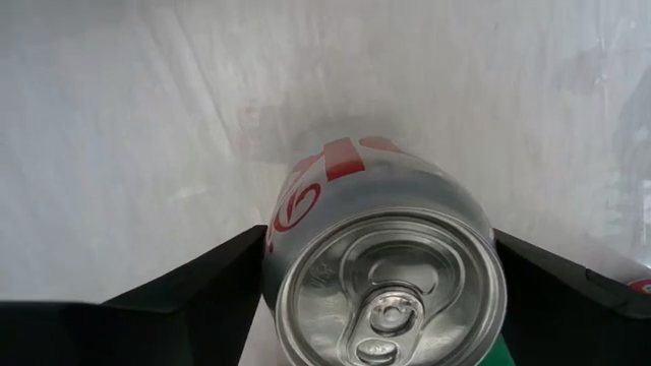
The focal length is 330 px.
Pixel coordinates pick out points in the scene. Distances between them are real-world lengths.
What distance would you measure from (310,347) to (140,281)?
0.536 ft

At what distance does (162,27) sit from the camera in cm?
16.1

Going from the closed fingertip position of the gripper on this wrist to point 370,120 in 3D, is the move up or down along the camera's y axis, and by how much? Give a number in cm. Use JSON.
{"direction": "up", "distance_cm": 5.5}

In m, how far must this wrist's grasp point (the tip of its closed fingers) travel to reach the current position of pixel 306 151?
0.085

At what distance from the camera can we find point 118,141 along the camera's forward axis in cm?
17.6

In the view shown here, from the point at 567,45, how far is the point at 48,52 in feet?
0.872

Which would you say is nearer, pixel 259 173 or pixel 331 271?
pixel 331 271

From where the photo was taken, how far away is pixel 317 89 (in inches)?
6.82

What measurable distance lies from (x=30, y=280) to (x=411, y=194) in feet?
0.792

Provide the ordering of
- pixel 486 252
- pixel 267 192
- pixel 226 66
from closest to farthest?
pixel 486 252 → pixel 226 66 → pixel 267 192

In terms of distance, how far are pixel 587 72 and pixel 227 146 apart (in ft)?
0.656

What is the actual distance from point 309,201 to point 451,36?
0.134m

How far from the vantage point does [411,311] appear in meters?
0.081

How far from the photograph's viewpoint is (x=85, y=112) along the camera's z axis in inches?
6.74

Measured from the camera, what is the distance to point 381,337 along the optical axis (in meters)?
0.082

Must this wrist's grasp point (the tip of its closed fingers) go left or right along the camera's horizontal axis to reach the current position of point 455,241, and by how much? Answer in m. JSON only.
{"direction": "right", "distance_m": 0.020}

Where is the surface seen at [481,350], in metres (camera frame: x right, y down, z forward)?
(0.040, 0.043, 0.085)

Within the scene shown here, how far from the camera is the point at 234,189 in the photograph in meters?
0.187

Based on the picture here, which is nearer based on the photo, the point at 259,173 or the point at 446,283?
the point at 446,283

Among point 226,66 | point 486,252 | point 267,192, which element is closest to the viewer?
point 486,252

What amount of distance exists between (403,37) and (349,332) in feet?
0.476

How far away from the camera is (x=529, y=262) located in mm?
76

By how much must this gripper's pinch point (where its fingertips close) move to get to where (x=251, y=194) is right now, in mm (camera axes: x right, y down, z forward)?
(-54, -14, 79)

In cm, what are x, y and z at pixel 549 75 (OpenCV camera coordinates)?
(12.0, -6.0, 17.6)

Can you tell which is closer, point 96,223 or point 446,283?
point 446,283

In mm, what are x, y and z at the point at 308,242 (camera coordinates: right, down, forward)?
(-4, 13, 75)

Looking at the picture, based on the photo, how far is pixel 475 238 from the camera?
7.6cm
